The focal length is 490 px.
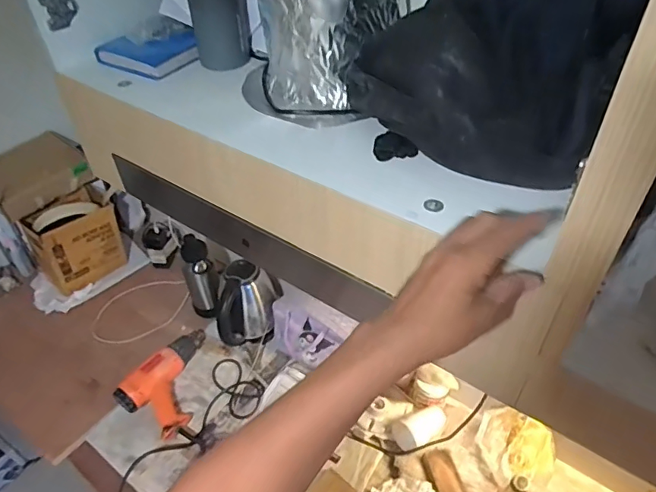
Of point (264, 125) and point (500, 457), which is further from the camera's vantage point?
point (500, 457)

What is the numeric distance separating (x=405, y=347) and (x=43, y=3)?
0.654 m

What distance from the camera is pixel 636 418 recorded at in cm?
44.3

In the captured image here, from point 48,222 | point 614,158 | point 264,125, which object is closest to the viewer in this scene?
point 614,158

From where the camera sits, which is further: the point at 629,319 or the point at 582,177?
the point at 629,319

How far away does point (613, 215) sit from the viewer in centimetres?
34.3

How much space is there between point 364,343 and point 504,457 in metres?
0.800

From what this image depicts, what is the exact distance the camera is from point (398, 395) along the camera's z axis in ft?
3.826

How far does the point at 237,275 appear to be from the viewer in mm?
1162

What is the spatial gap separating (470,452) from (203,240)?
81.5 centimetres

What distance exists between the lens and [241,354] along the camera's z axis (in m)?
1.258

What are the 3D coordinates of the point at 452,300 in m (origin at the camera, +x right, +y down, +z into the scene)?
(0.092, 0.040, 0.362)

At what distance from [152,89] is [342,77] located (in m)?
0.283

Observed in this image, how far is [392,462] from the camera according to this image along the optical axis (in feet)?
3.456

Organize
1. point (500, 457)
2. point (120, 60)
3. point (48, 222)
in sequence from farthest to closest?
point (48, 222) → point (500, 457) → point (120, 60)

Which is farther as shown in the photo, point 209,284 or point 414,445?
point 209,284

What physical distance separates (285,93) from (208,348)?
0.859m

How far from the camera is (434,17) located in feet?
1.670

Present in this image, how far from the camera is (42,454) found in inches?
71.02

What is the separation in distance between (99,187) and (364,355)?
3.923 ft

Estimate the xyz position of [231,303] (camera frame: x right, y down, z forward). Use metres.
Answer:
(-0.229, 0.137, 1.164)

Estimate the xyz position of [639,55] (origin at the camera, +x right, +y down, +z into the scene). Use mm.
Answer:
(179, -109, 279)

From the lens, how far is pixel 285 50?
604 mm
